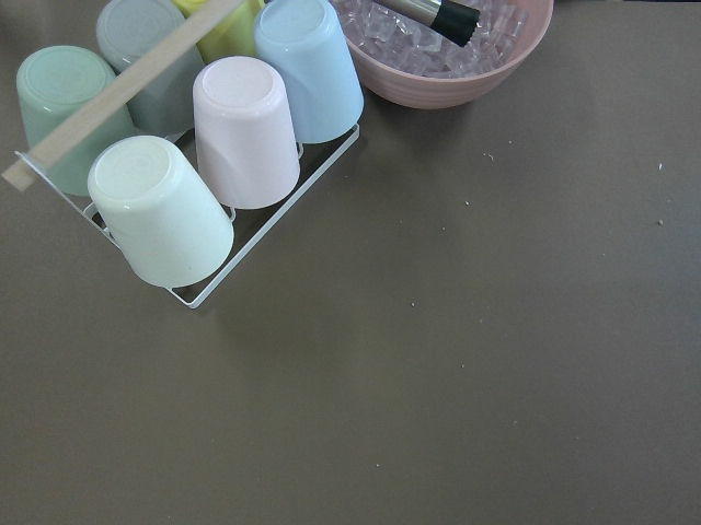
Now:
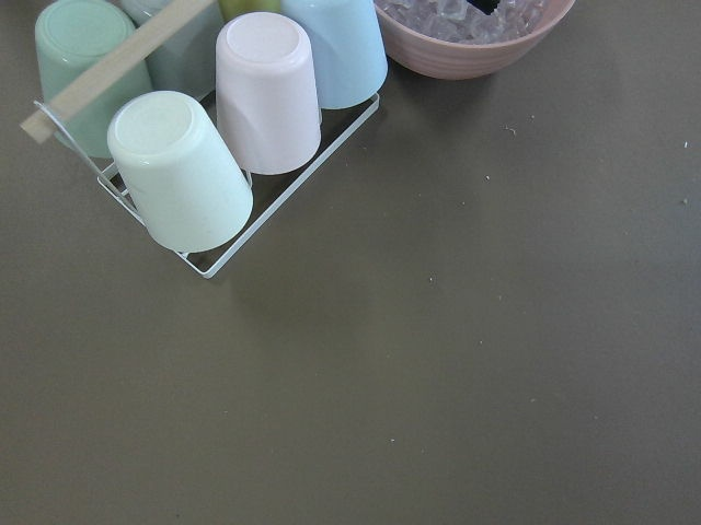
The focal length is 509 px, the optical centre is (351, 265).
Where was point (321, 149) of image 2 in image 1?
[302, 180]
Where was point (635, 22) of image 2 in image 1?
[609, 46]
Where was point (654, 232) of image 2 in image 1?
[630, 253]
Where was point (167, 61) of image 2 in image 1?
[147, 103]
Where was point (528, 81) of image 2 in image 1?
[505, 107]
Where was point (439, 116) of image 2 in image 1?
[418, 144]
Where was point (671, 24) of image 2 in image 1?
[644, 48]
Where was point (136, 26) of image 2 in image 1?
[116, 73]
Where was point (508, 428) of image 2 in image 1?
[491, 451]
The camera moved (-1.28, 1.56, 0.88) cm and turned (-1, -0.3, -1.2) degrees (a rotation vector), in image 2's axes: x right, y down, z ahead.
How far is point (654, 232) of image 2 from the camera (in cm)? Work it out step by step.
Match in image 1: (630, 253)
Lens distortion: small
Corrected for the turn = (630, 253) rotated by (1, 0.3, 1.2) degrees = (634, 250)
Parallax in x = 634 - 654 = -20 px
Pixels from centre = 634 - 351 = 283 px
Depth = (focal length · move right - pixels from centre · move ahead) / parallax = (509 · (-1.28) - 283 · 0.88) / (-20) = (-651.52 - 249.04) / (-20) = -900.56 / (-20) = 45.0 cm
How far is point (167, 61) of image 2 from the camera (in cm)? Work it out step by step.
Match in image 1: (147, 103)
Lens distortion: small
Corrected for the turn = (147, 103) rotated by (1, 0.3, 1.2) degrees = (152, 89)
Parallax in y = 89 - 61 = 28 px
Pixels from centre = 89 - 265 = -176 px
Depth = (focal length · move down - pixels from centre · move ahead) / parallax = (509 · 1.56 - (-176) · 0.88) / 28 = (794.04 - (-154.88)) / 28 = 948.92 / 28 = 33.9 cm
